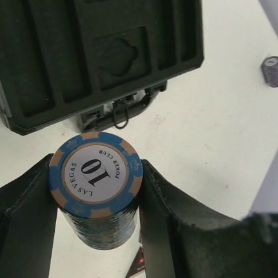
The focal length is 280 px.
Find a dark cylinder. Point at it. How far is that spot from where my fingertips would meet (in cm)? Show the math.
Where the fingertips would meet: at (99, 162), depth ≈ 14.9 cm
Dark cylinder: at (273, 71), depth ≈ 65.5 cm
Ahead = object depth - fingertip depth = 65.5 - 14.9 = 50.6 cm
Right of the fingertips ≈ 39.6 cm
Down from the fingertips ≈ -15.9 cm
Distance = sqrt(ahead^2 + right^2 + down^2) = sqrt(50.6^2 + 39.6^2 + (-15.9)^2) = 66.2 cm
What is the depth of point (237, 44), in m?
0.595
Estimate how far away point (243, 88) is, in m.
0.650
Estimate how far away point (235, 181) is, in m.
0.732
